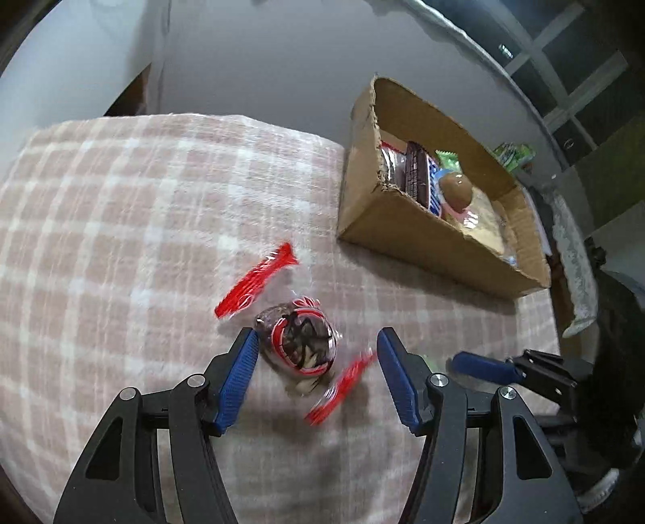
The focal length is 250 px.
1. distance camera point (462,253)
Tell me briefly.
Roughly 15 cm from the viewpoint.
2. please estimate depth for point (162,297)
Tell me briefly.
12 cm, roughly.
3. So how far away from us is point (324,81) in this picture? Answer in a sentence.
The camera is 49 cm from point (324,81).
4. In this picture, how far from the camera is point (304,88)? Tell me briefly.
Depth: 51 cm.
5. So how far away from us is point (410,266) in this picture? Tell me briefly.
Roughly 19 cm from the viewpoint.
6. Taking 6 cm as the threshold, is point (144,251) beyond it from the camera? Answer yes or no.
Yes.
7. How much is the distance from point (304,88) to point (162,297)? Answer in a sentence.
It's about 61 cm.
